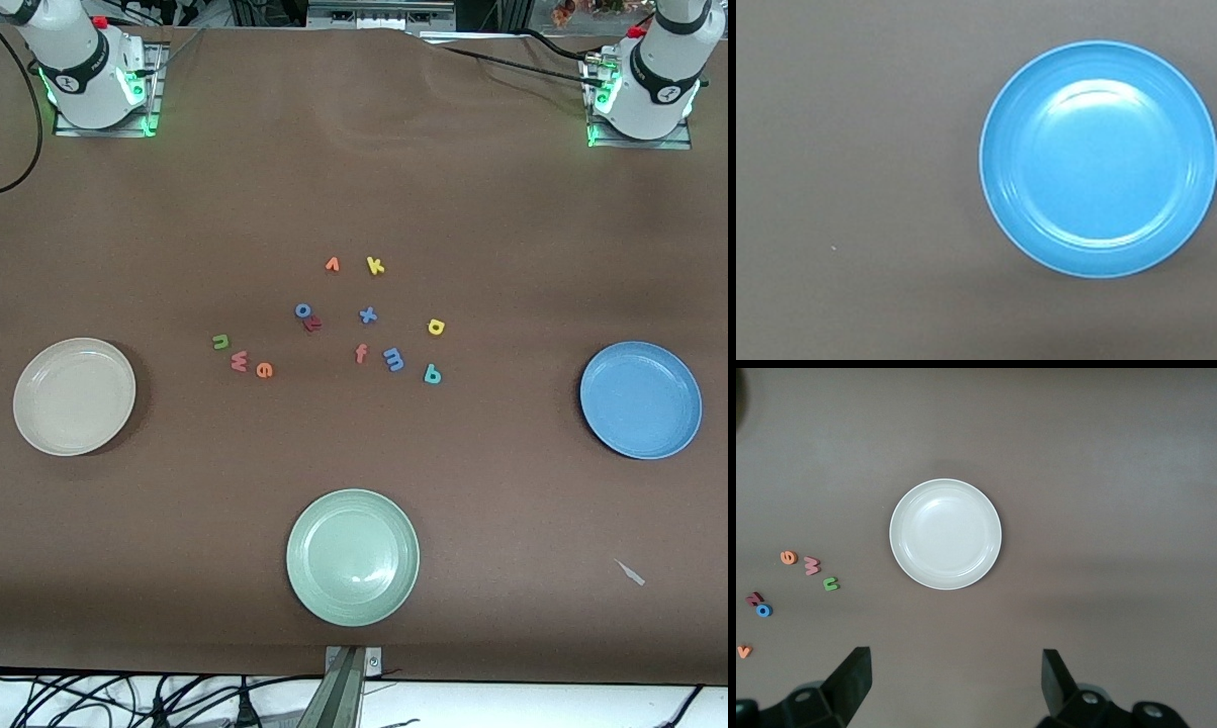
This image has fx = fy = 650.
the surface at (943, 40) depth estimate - 57 cm
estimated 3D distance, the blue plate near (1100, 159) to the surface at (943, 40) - 17 cm
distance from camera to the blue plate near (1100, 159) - 55 cm
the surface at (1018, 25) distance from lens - 56 cm
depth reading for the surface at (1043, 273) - 58 cm
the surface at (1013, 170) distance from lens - 56 cm
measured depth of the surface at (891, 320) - 61 cm
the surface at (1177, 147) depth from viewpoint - 53 cm
